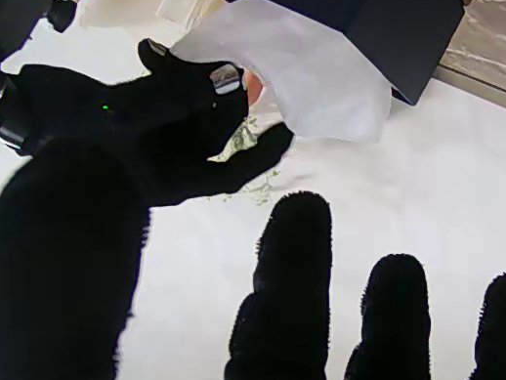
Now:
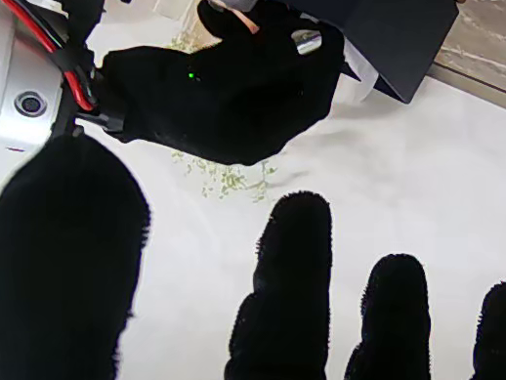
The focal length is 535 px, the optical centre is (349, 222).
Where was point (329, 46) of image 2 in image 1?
moved
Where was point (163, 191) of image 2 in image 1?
hidden
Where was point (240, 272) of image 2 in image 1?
[241, 272]
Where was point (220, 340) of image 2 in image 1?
[221, 340]
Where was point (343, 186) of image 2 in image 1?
[347, 188]
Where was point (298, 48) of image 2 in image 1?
moved
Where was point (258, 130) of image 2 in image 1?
moved
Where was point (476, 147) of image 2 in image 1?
[481, 149]
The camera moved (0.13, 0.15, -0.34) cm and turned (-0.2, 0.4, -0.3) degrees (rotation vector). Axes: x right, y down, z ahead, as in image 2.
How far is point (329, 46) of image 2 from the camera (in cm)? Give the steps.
Match in image 1: it moved, so can't triangulate
Estimated depth ≈ 31.0 cm
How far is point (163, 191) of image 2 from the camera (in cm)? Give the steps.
Match in image 1: hidden, so can't triangulate
Estimated depth ≈ 80.4 cm
